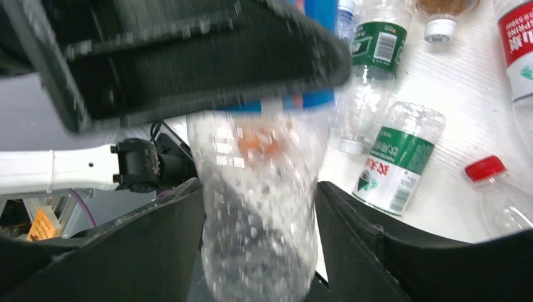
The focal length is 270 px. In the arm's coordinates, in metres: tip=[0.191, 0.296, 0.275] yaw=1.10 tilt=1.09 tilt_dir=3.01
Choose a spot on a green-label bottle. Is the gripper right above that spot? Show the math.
Green-label bottle: pixel (392, 160)
Where the gripper would land: (355, 183)
Error right in the image ≈ 0.045 m
Error up in the image ≈ 0.025 m
Image right, in the arm's axes = (cos(yaw), sin(yaw)) = (cos(1.10), sin(1.10)) = (0.454, 0.891)
Image up, in the arm's axes = (-sin(yaw), cos(yaw)) = (-0.891, 0.454)
Move = error right * image right + error up * image up = 0.045 * (0.454, 0.891) + 0.025 * (-0.891, 0.454) = (-0.002, 0.051) m
New position = tip + move = (0.191, 0.296) + (-0.002, 0.051) = (0.189, 0.347) m
Distance to move = sqrt((-0.002)^2 + 0.051^2) = 0.051 m
Lined up (within 0.02 m)? 0.051 >= 0.02, so no
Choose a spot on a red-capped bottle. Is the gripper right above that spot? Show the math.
Red-capped bottle: pixel (500, 189)
Where the gripper would land: (355, 183)
Error right in the image ≈ 0.145 m
Error up in the image ≈ -0.006 m
Image right, in the arm's axes = (cos(yaw), sin(yaw)) = (cos(1.10), sin(1.10)) = (0.454, 0.891)
Image up, in the arm's axes = (-sin(yaw), cos(yaw)) = (-0.891, 0.454)
Move = error right * image right + error up * image up = 0.145 * (0.454, 0.891) + (-0.006) * (-0.891, 0.454) = (0.071, 0.126) m
New position = tip + move = (0.191, 0.296) + (0.071, 0.126) = (0.262, 0.422) m
Distance to move = sqrt(0.071^2 + 0.126^2) = 0.145 m
Lined up (within 0.02 m)? 0.145 >= 0.02, so no
